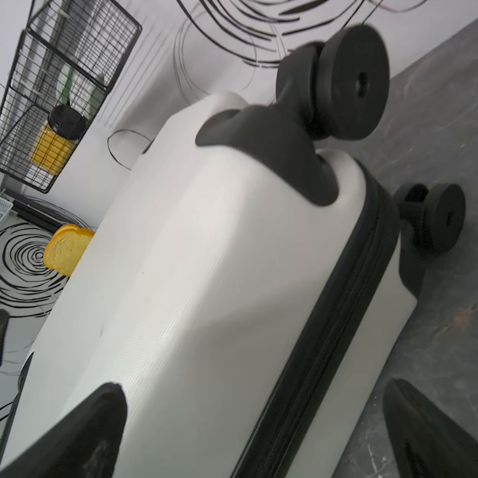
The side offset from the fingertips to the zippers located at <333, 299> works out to 45 mm right.
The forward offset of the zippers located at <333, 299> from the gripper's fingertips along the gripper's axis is 69 mm.
